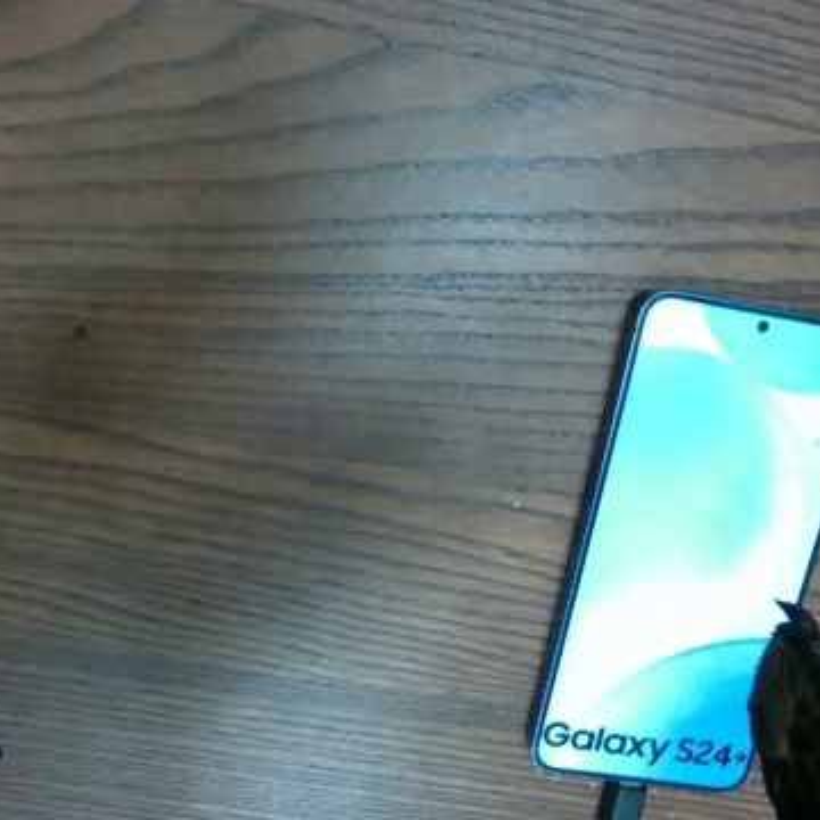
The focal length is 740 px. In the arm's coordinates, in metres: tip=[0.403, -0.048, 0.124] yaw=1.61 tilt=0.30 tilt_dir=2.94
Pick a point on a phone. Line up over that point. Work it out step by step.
Phone: at (743, 379)
Spot straight below the gripper: (313, 452)
Error right in the image ~ 0.127 m
Error up in the image ~ 0.023 m
Image right, in the arm's axes = (cos(yaw), sin(yaw)) = (cos(1.61), sin(1.61)) = (-0.039, 0.999)
Image up, in the arm's axes = (-sin(yaw), cos(yaw)) = (-0.999, -0.039)
Move = error right * image right + error up * image up = 0.127 * (-0.039, 0.999) + 0.023 * (-0.999, -0.039) = (-0.028, 0.126) m
New position = tip + move = (0.403, -0.048) + (-0.028, 0.126) = (0.375, 0.078) m
Length of the move = sqrt((-0.028)**2 + 0.126**2) = 0.129 m
Lined up to begin with (within 0.02 m)? 0.129 >= 0.02, so no
